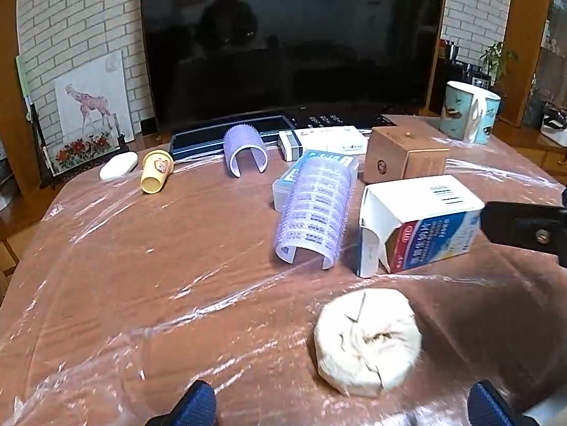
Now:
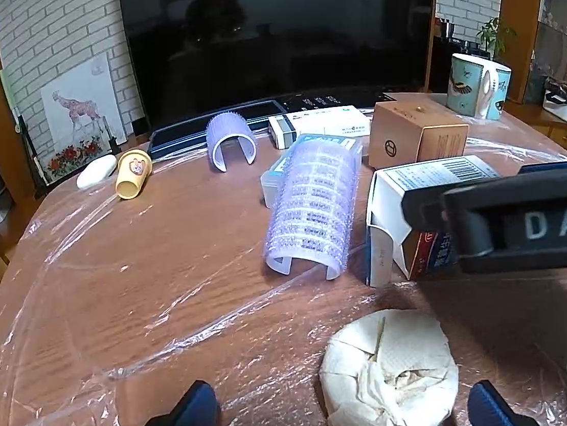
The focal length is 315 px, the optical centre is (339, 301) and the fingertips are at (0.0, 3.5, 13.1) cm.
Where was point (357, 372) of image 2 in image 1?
[342, 331]
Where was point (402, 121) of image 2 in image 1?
[393, 144]
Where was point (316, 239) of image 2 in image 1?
[317, 234]
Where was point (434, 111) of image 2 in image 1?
[421, 137]
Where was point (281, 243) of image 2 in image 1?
[289, 236]
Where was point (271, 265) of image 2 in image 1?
[279, 254]
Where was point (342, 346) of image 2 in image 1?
[332, 313]
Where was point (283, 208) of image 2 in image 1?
[292, 209]
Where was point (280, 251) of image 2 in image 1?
[288, 242]
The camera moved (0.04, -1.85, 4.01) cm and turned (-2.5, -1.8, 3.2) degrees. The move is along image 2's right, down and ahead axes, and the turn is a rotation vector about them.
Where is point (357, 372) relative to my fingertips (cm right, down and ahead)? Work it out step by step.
Match in image 1: (342, 331)
Lens distortion: small
Without the rotation = (342, 331) rotated by (2.5, 1.8, -3.2) degrees = (353, 317)
Shift in y = 317 - 372 = -55 px
Pixels from centre = 317 - 301 = 16 px
Depth = (focal length × move down - pixels from centre × move ahead) / shift = (315 × (-1.85) - 16 × 4.01) / (-55) = (-582.75 - 64.16) / (-55) = -646.91 / (-55) = 11.8 cm
Right of the camera = (x - centre x) × depth / focal length = (357 - 339) × 11.8 / 315 = 0.7 cm
Down from the camera = (y - centre y) × depth / focal length = (372 - 301) × 11.8 / 315 = 2.7 cm
Offset = (right, down, depth) - fingertips = (0.7, 2.7, 11.8) - (0.0, 3.5, 13.1) = (0.7, -0.8, -1.3) cm
Would closing now pinch that exact spot? maybe
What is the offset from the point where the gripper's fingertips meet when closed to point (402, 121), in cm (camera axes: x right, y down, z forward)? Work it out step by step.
Match in image 1: (393, 144)
Lens distortion: too large to triangulate
Depth ≈ 18.4 cm
Right of the camera ≈ 4.2 cm
Down from the camera ≈ -12.1 cm
Offset = (right, down, depth) - fingertips = (4.2, -12.1, 18.4) - (0.0, 3.5, 13.1) = (4.2, -15.6, 5.3) cm
Would closing now pinch that exact spot? no
